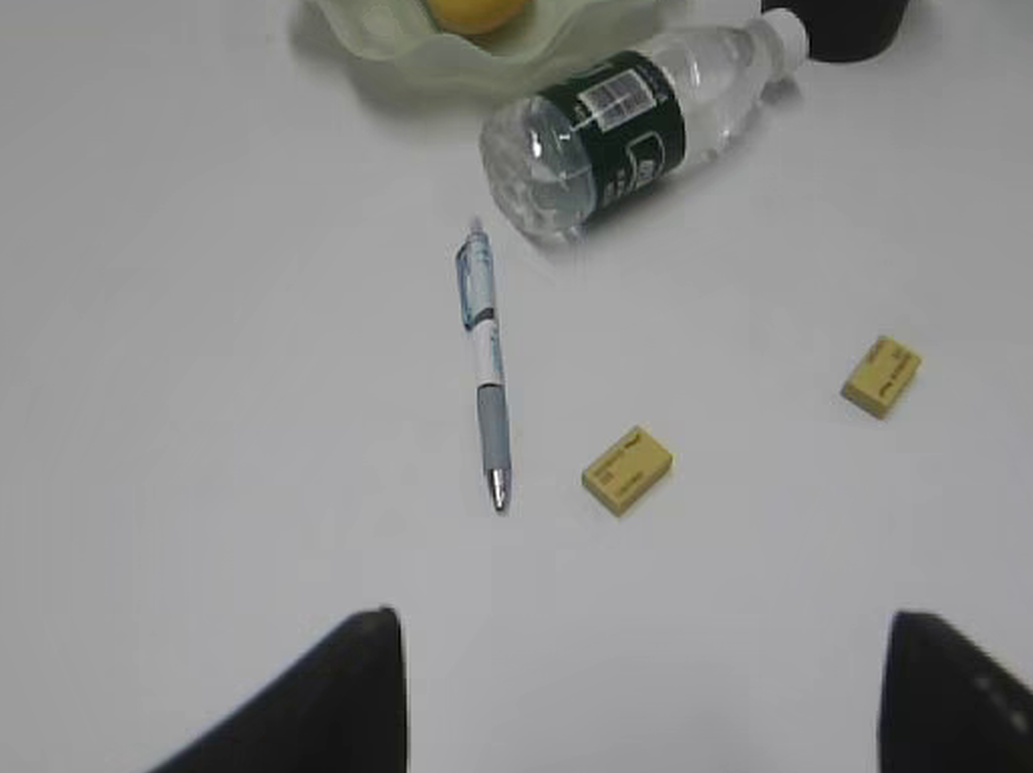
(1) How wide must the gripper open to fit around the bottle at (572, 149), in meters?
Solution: That'd be about 0.056 m.
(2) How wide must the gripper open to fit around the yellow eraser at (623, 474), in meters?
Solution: That'd be about 0.023 m.
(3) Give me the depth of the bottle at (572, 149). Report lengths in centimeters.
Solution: Depth: 42.7 cm.
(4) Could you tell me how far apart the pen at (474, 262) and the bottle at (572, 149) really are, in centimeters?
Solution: Close to 6.6 cm.
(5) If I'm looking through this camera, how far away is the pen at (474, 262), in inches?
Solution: The depth is 17.4 in.
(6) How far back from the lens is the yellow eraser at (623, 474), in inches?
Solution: It's about 15.4 in away.
